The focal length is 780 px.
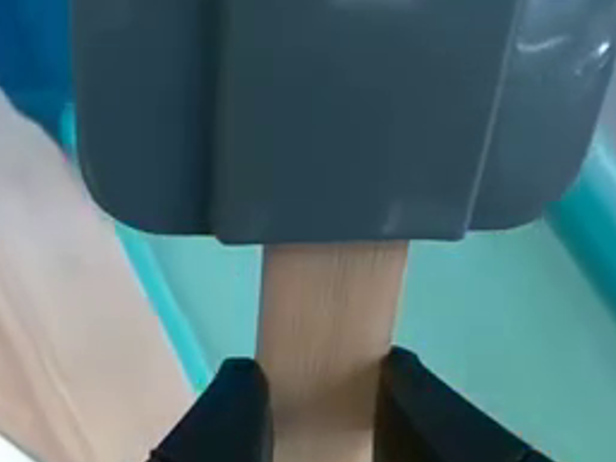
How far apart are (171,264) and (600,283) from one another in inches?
7.56

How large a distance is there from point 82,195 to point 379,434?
30.5cm

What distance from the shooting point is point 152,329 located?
0.347 metres

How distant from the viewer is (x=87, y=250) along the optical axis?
35.9cm

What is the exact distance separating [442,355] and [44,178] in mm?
206

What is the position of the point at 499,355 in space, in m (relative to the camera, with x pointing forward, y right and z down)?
(0.346, 0.083, 0.055)

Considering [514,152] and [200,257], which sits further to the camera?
[200,257]

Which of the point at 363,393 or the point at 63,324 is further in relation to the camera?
the point at 63,324

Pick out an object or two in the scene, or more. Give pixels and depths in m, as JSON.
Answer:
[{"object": "grey-headed spatula", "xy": [367, 37], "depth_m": 0.082}]

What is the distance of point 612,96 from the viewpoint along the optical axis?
1.361 metres

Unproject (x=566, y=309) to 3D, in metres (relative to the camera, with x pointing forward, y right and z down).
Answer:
(0.352, 0.114, 0.035)

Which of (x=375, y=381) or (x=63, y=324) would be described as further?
(x=63, y=324)

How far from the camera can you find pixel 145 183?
89 mm

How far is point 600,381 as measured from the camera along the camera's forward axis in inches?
13.42

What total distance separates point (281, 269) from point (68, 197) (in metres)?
0.297

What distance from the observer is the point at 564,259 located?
1.181 feet

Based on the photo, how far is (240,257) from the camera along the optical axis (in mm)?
360

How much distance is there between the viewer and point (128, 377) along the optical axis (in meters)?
0.339
